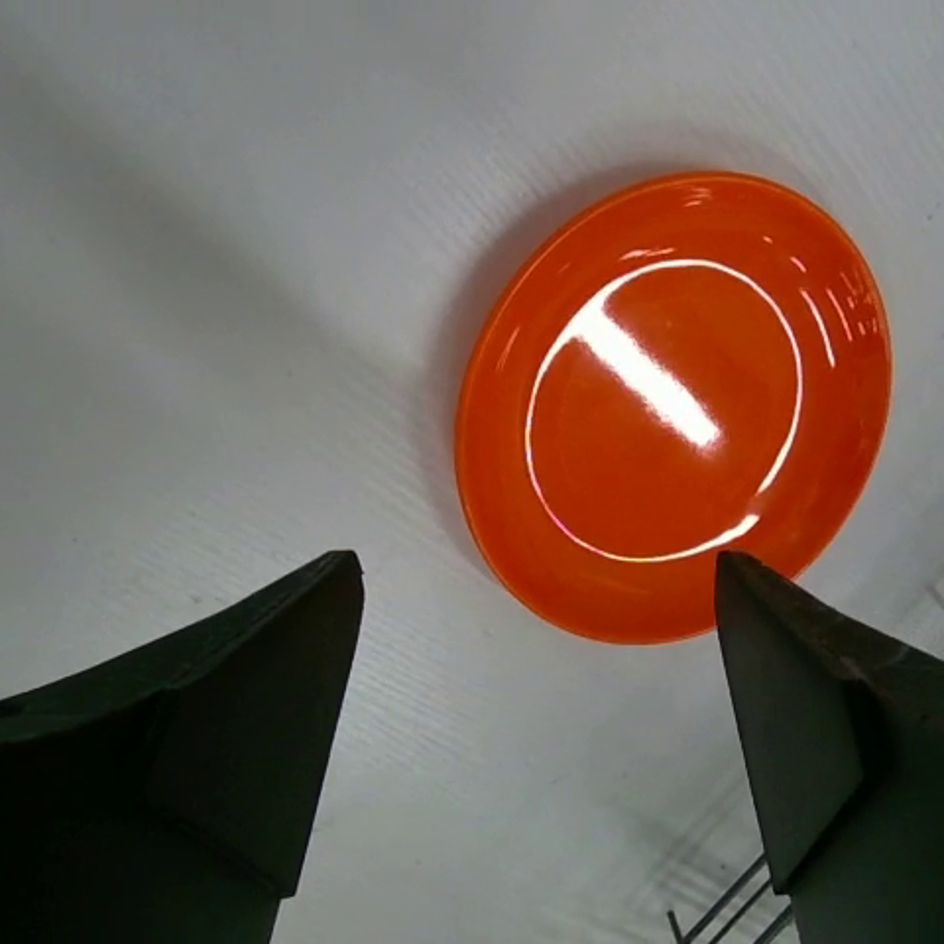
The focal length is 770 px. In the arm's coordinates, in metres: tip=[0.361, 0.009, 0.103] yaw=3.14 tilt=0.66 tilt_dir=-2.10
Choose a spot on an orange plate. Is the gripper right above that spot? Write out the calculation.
Orange plate: pixel (677, 388)
Spot straight below the gripper: (432, 445)
Error right in the image ≈ 0.079 m
Error up in the image ≈ 0.012 m
Image right, in the arm's axes = (cos(yaw), sin(yaw)) = (cos(3.14), sin(3.14)) = (-1.000, 0.002)
Image up, in the arm's axes = (-sin(yaw), cos(yaw)) = (-0.002, -1.000)
Move = error right · image right + error up · image up = 0.079 · (-1.000, 0.002) + 0.012 · (-0.002, -1.000) = (-0.079, -0.012) m
New position = tip + move = (0.361, 0.009) + (-0.079, -0.012) = (0.282, -0.003) m
Length of the move = √((-0.079)² + (-0.012)²) = 0.080 m
Lined up (within 0.02 m)? 0.080 ≥ 0.02, so no
